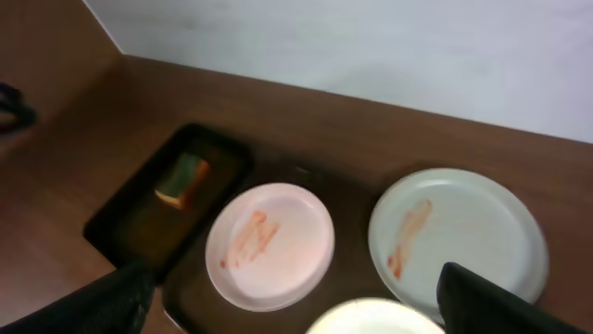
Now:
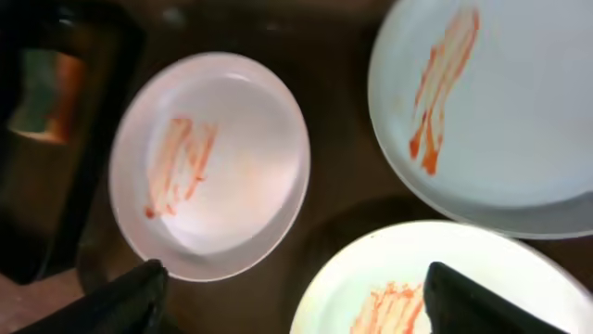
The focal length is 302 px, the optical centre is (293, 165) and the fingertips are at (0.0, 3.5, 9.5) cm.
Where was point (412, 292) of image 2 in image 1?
out of view
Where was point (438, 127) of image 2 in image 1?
[405, 254]
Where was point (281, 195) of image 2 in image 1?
[309, 272]
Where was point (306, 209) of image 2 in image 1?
[321, 284]
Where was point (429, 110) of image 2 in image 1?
[401, 244]
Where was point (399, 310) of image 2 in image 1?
out of view
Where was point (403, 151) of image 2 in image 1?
[384, 262]
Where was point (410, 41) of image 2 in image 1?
[396, 206]
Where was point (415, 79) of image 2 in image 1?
[396, 226]
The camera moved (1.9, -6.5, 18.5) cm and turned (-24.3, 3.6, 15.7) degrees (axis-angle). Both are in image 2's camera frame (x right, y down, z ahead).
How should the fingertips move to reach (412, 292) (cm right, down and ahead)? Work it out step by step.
Same point in image 1: out of view, so can't triangulate
Depth ≈ 20.1 cm
Right of the camera = (x - centre x) * depth / focal length = (412 - 293) * 20.1 / 302 = 7.9 cm
Down from the camera = (y - centre y) * depth / focal length = (292 - 165) * 20.1 / 302 = 8.5 cm
From the fingertips = (right, down, depth) - fingertips = (7.9, 8.5, 20.1) - (0.0, 3.5, 9.5) = (7.9, 5.0, 10.6) cm
If I closed now, would that point be between the fingertips? no
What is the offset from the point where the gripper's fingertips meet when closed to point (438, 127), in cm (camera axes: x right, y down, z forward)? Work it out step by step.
Same point in image 1: (405, 254)
Lens distortion: small
Without the rotation = (405, 254) rotated by (24.3, -3.6, -15.7) degrees = (384, 94)
Shift in x = 384 - 438 = -54 px
Pixels from centre = 384 - 293 = 91 px
Depth = (focal length * move right - pixels from centre * move ahead) / shift = (302 * 1.9 - 91 * 18.5) / (-54) = (573.8 - 1683.5) / (-54) = -1109.7 / (-54) = 20.6 cm
Right of the camera = (x - centre x) * depth / focal length = (438 - 293) * 20.6 / 302 = 9.9 cm
Down from the camera = (y - centre y) * depth / focal length = (127 - 165) * 20.6 / 302 = -2.6 cm
From the fingertips = (right, down, depth) - fingertips = (9.9, -2.6, 20.6) - (0.0, 3.5, 9.5) = (9.9, -6.1, 11.1) cm
If I closed now, would that point be between the fingertips? no
